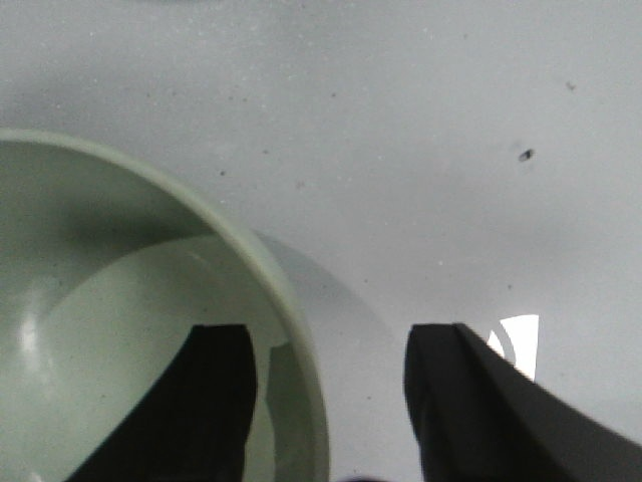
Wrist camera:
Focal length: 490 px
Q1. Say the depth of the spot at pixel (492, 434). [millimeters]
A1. 77 millimeters

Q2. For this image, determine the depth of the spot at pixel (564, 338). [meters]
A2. 0.15 meters

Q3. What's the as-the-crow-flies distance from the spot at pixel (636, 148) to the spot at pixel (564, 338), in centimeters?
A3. 6 centimeters

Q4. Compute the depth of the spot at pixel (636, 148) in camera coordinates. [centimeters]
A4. 14 centimeters

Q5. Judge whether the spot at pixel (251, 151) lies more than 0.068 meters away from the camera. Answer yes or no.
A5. yes

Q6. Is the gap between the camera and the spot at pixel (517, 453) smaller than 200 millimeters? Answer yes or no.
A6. yes

